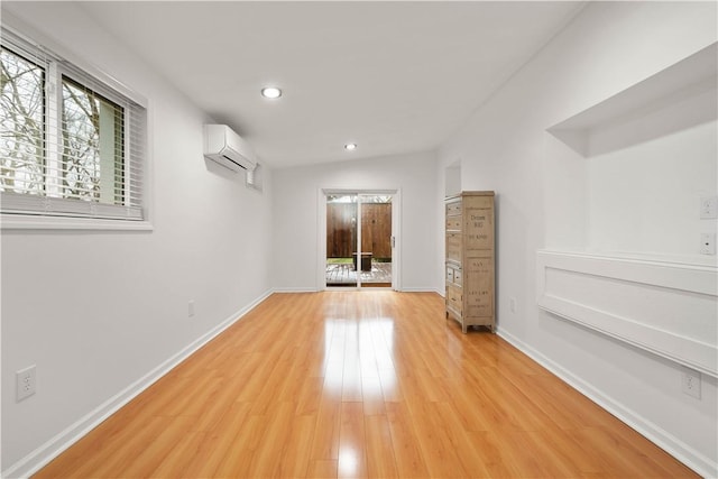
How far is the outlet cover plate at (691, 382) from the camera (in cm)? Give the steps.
Edge pixels: (692, 370), (692, 397)
Actual size: about 12.6 cm
Size in pixels = 397 - 370 = 27 px
Focal length: about 300 px
Depth = focal length * actual size / size in pixels = 300 * 12.6 / 27 = 140.0 cm
